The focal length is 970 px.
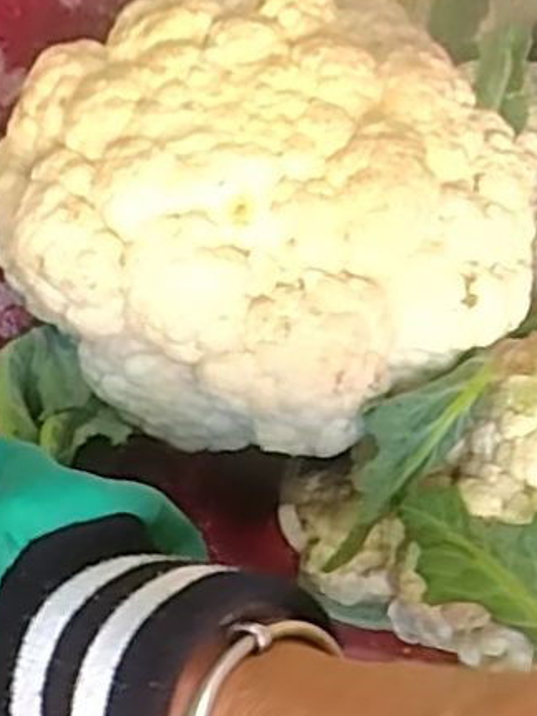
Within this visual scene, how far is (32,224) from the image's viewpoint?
32.7 centimetres

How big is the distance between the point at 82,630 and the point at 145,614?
0.014m

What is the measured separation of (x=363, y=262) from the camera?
0.322 m

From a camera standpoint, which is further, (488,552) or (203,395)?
(203,395)

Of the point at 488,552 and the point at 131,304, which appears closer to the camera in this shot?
the point at 488,552

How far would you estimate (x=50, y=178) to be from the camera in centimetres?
34.0

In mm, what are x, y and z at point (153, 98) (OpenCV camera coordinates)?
(-34, -79, 329)

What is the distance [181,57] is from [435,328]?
116 mm

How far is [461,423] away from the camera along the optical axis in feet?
1.024

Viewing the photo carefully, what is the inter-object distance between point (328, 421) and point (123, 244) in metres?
0.084

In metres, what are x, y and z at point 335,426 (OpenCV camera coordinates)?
(0.022, 0.023, 0.324)

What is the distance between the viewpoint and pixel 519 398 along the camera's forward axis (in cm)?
33.3

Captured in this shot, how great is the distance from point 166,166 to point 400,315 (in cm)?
8.5

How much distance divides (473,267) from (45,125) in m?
0.150

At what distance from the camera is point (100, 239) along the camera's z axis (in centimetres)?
32.3

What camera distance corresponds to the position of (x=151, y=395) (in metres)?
0.341

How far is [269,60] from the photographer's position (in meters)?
0.335

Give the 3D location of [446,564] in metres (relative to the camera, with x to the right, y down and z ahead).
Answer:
(0.056, 0.064, 0.295)

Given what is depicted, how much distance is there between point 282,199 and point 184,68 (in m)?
0.053

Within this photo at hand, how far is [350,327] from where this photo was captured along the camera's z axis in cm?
31.5
